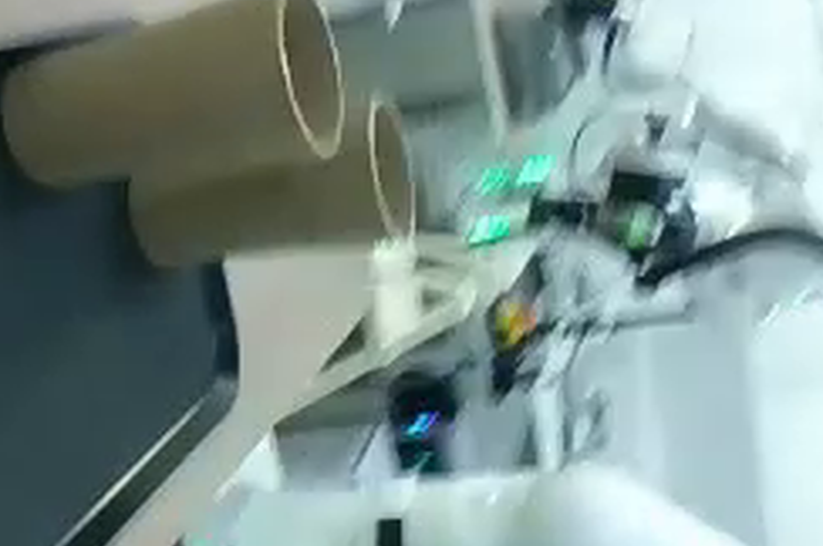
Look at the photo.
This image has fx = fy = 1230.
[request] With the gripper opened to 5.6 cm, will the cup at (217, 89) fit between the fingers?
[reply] no
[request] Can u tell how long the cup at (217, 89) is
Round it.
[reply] approximately 17 cm
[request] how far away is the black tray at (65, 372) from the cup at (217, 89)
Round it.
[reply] approximately 18 cm
